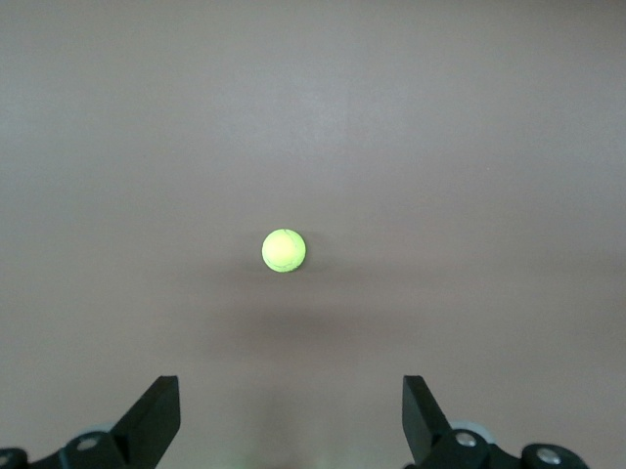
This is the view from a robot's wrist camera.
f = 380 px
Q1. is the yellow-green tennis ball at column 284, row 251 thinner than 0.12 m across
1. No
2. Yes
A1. 2. Yes

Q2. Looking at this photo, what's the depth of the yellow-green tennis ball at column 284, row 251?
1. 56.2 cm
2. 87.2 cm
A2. 1. 56.2 cm

